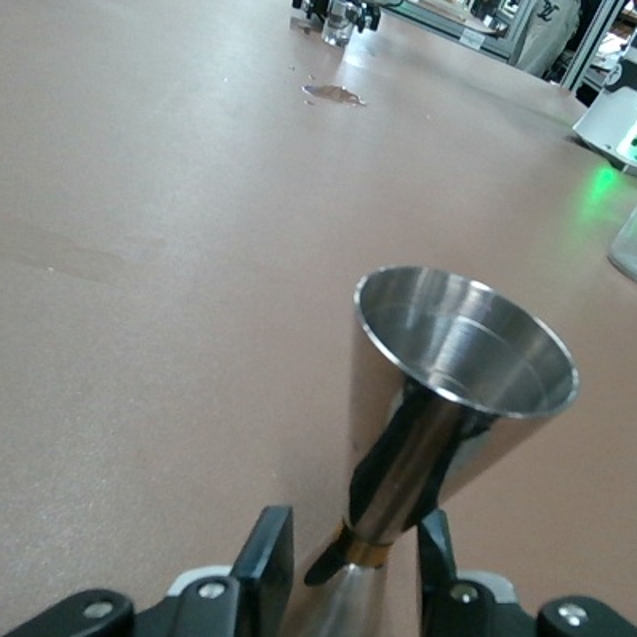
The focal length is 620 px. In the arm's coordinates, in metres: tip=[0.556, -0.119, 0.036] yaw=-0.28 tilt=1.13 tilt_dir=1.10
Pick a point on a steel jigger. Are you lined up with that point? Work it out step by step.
Steel jigger: pixel (428, 468)
Where the gripper would land if lowered vertically: (353, 563)
Gap right in the image ≈ -0.003 m
Gap up in the image ≈ -0.021 m, after correcting for the viewing angle (in raw pixels, the point is above the landing spot)
Image right, in the arm's axes = (cos(yaw), sin(yaw)) = (cos(-0.28), sin(-0.28)) = (0.961, -0.276)
Image up, in the arm's axes = (-sin(yaw), cos(yaw)) = (0.276, 0.961)
Move = gap right · image right + gap up · image up = -0.003 · (0.961, -0.276) + (-0.021) · (0.276, 0.961) = (-0.009, -0.019) m
Target = tip + move = (0.556, -0.119) + (-0.009, -0.019) = (0.547, -0.138) m
Distance to move = √((-0.009)² + (-0.019)²) = 0.021 m
Lined up (within 0.02 m)? 0.021 ≥ 0.02, so no
